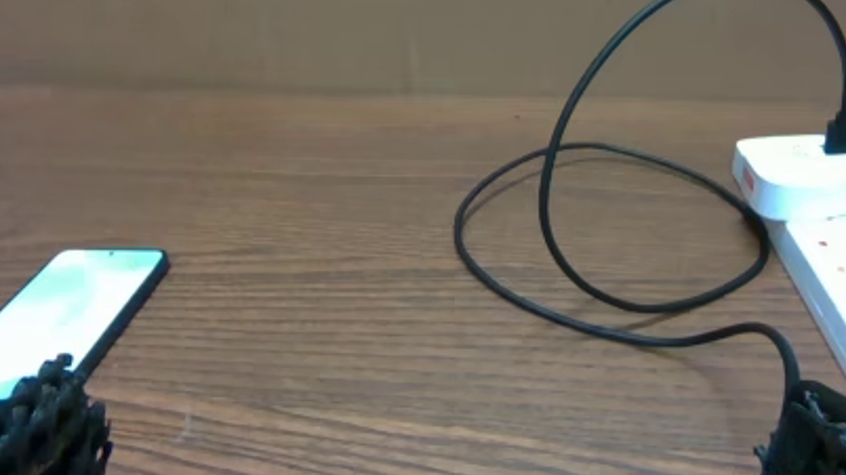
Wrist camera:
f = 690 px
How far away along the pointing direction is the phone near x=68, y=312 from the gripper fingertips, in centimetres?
23.4 cm

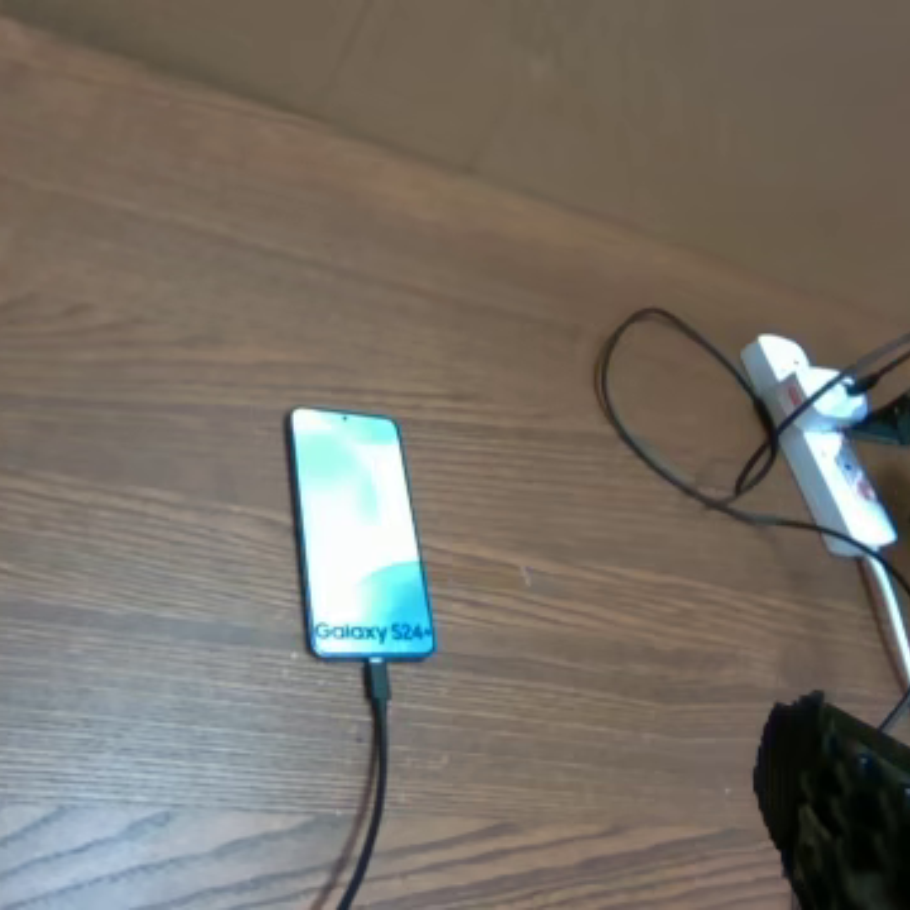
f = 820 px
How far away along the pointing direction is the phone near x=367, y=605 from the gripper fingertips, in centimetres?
30.4 cm

